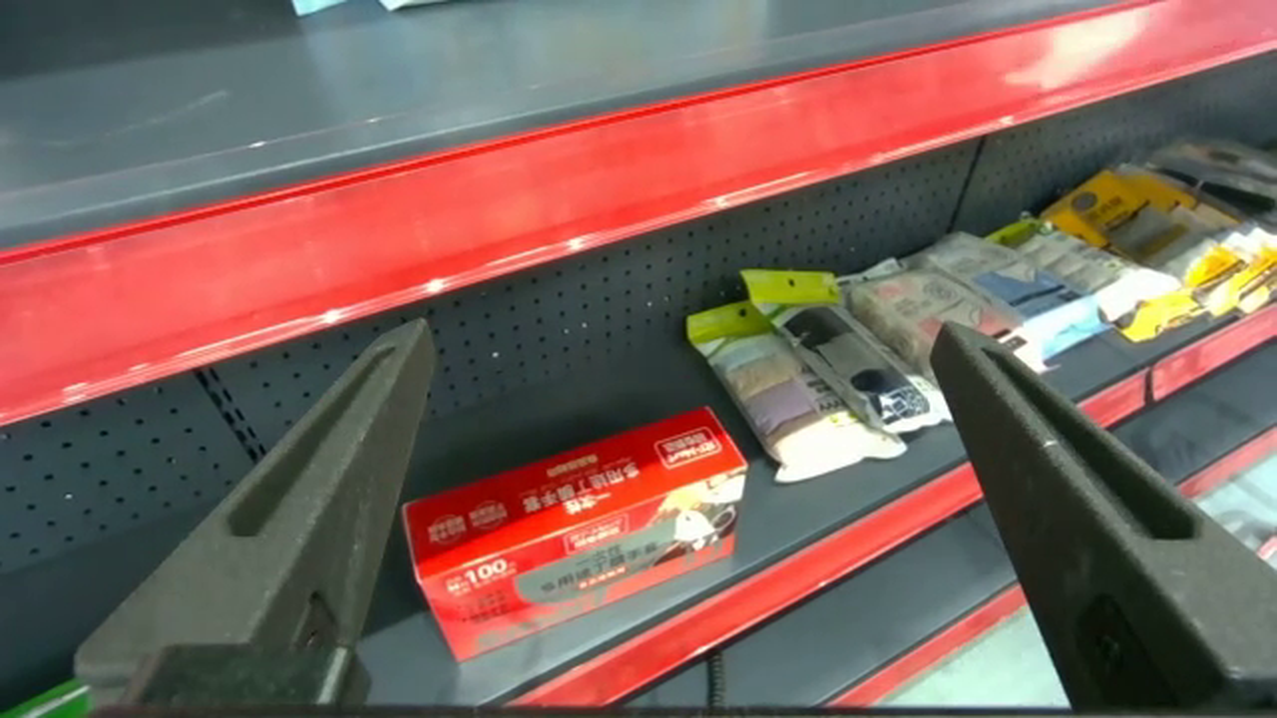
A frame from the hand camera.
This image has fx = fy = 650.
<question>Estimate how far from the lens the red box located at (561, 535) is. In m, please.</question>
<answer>0.441 m</answer>
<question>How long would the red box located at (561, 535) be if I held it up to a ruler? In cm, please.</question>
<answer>23.6 cm</answer>
